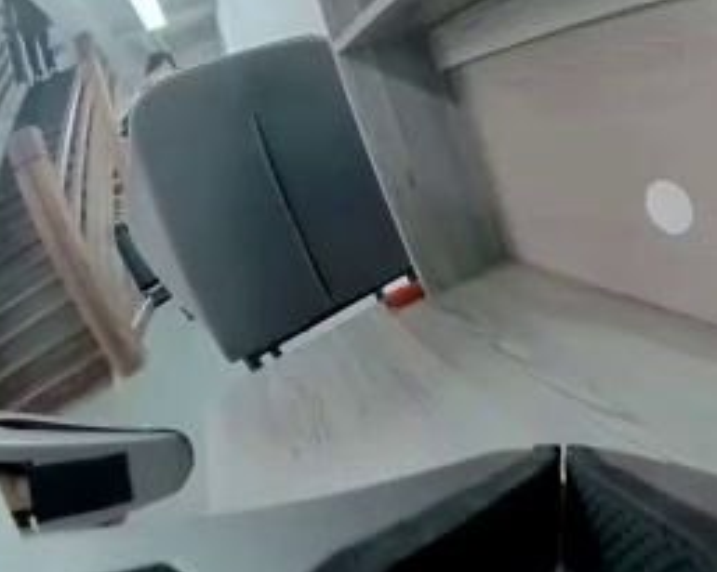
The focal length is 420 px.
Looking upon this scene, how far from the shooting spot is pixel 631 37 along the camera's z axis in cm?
22.8

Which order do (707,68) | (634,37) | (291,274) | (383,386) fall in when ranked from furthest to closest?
(291,274) > (383,386) > (634,37) > (707,68)

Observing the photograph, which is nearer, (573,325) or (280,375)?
(573,325)

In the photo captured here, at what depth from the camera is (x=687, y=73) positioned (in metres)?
0.20

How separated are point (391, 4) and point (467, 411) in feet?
1.12

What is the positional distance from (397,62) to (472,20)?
0.413 feet

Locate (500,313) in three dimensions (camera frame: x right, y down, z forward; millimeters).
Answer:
(156, 34, 463)

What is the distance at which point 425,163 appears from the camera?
20.85 inches

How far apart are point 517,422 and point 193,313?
0.52m

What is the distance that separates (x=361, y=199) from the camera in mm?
692

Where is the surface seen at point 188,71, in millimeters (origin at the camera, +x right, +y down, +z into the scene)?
(-230, -255, 531)

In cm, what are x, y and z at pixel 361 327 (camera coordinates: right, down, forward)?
(0.3, 5.5, 58.8)

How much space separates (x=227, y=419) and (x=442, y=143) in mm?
425

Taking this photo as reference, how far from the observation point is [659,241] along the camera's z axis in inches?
11.68

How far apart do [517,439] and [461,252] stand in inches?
12.53

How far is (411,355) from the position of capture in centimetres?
47.6

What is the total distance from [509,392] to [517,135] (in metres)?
0.28

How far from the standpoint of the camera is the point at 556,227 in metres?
0.44

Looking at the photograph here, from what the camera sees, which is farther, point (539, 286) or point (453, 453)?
point (539, 286)

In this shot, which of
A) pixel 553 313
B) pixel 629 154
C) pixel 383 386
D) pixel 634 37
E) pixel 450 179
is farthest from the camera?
pixel 450 179

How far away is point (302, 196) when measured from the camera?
2.146ft

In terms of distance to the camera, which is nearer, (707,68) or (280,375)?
(707,68)

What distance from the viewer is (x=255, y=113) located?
0.58 meters
